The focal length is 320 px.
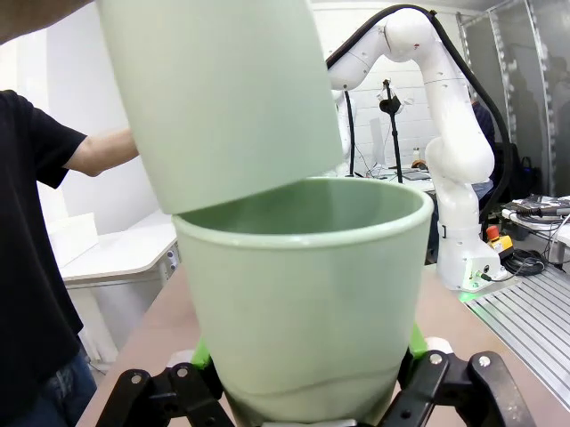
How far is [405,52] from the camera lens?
62.3 cm

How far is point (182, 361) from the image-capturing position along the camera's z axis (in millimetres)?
108

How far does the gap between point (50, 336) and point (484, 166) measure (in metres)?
0.945

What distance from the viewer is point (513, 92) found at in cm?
256.5

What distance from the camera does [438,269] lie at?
80.8cm

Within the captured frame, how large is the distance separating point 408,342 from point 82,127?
2334mm

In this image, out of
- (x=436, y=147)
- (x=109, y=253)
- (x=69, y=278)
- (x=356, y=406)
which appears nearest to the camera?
(x=356, y=406)

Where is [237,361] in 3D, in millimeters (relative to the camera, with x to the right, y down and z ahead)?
(-14, 42, 89)

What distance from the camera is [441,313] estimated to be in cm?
47.0

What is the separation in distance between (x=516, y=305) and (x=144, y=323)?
0.840 m

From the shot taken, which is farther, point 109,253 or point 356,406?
point 109,253

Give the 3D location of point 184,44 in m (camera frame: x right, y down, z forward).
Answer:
(-0.022, -0.038, 0.061)

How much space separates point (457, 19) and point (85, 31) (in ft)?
12.532

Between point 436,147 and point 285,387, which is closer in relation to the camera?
point 285,387

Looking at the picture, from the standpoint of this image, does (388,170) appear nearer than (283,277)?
No

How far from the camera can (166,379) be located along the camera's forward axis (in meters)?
0.098

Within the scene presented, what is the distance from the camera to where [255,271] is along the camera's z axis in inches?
2.87

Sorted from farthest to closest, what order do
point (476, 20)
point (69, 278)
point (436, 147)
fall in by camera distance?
point (476, 20) → point (69, 278) → point (436, 147)

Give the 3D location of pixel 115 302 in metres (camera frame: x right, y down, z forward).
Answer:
(-1.144, 0.559, 1.908)

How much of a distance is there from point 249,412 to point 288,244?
0.069m

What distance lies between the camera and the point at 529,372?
290mm

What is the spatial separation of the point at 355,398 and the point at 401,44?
2.332 ft

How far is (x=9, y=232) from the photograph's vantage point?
37.8 cm
